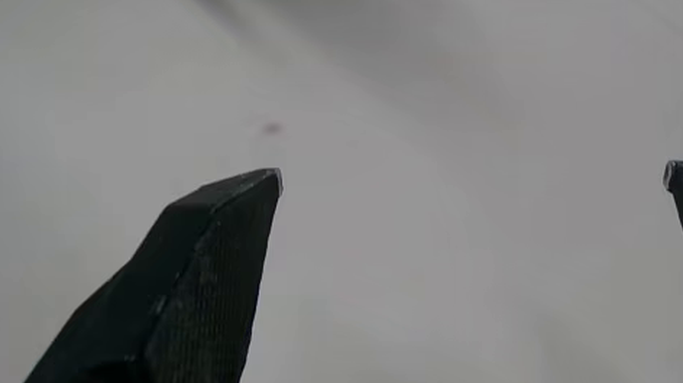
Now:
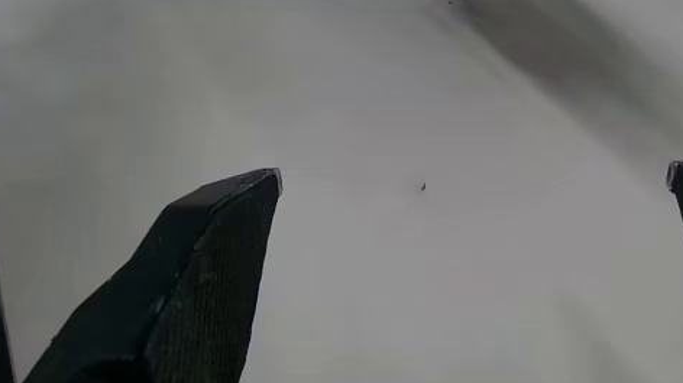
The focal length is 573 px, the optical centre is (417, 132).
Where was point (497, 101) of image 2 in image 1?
[345, 48]
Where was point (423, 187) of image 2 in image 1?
[272, 134]
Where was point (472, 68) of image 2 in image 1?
[320, 18]
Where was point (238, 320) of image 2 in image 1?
on the gripper
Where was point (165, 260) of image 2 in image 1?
on the gripper
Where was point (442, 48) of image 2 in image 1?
[288, 0]
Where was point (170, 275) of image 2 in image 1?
on the gripper
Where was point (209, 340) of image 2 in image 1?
on the gripper
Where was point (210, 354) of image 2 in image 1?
on the gripper
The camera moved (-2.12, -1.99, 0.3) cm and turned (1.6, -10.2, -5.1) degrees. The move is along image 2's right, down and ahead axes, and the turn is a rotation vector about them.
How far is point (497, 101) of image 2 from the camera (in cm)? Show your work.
Match in image 1: (345, 48)
Lens distortion: small
Without the rotation = (345, 48) rotated by (-1.6, 10.2, 5.1) degrees = (454, 63)
Disparity in x = 454 − 497 = -43 px
Pixels from centre = 454 − 417 = 37 px
Depth = (focal length × move right − pixels from centre × move ahead) / disparity = (573 × (-2.12) − 37 × 0.3) / (-43) = (-1214.76 − 11.1) / (-43) = -1225.86 / (-43) = 28.5 cm
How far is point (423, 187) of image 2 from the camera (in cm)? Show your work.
Match in image 1: (272, 134)
Lens distortion: small
Without the rotation = (272, 134) rotated by (-1.6, 10.2, 5.1) degrees = (376, 142)
Disparity in x = 376 − 423 = -47 px
Pixels from centre = 376 − 417 = -41 px
Depth = (focal length × move right − pixels from centre × move ahead) / disparity = (573 × (-2.12) − (-41) × 0.3) / (-47) = (-1214.76 − (-12.3)) / (-47) = -1202.46 / (-47) = 25.6 cm
